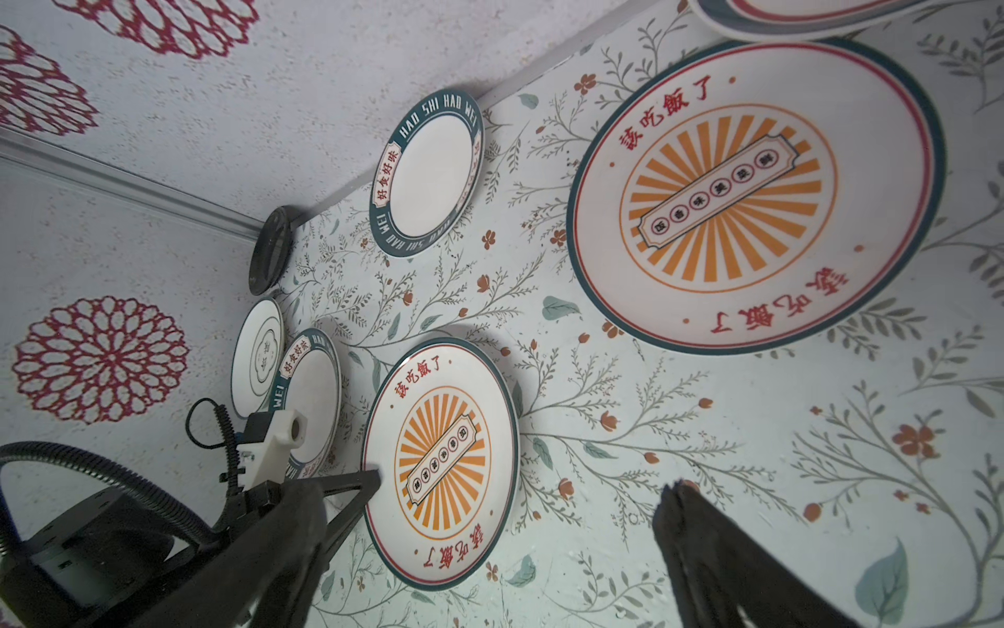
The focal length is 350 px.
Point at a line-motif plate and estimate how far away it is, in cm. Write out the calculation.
Pixel: (768, 186)
Edge pixels: (752, 45), (760, 350)
Apparent size = sqrt((760 - 752)**2 + (350 - 45)**2) = 305 px
Actual size ~ 17.3 cm
Distance from the camera = focal length * actual size / apparent size = 350 * 17.3 / 305 = 19.9 cm
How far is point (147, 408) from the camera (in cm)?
53.1
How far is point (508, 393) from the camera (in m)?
0.267
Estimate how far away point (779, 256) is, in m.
0.192
